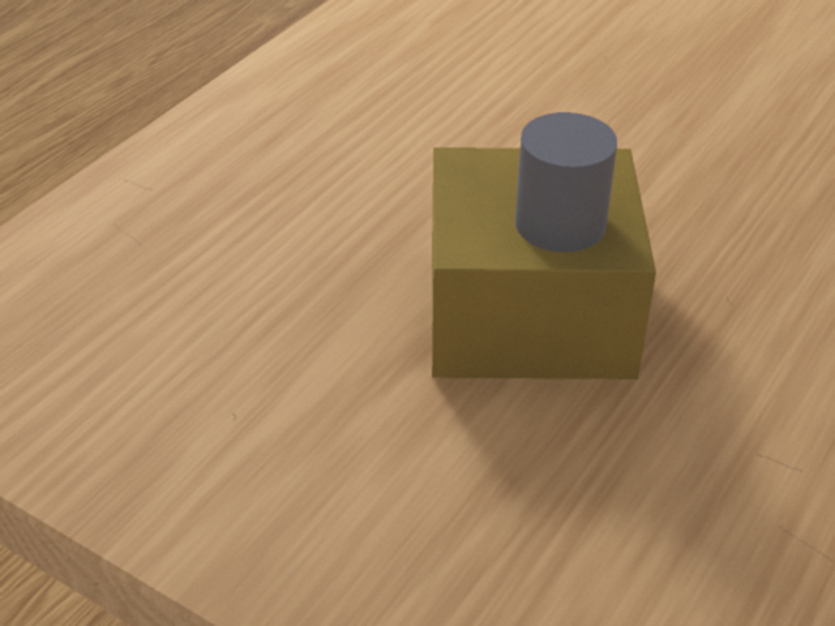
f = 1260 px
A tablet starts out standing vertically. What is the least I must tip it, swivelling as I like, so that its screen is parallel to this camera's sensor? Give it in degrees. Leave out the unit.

42

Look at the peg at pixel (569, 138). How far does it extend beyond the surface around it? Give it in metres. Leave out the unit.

0.035

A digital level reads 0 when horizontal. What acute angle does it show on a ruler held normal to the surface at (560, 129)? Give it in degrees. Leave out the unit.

90

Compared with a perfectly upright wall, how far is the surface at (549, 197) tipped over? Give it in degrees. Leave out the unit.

0

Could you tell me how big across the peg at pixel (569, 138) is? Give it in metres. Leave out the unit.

0.032

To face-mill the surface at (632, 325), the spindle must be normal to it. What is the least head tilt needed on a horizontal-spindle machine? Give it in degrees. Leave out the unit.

0

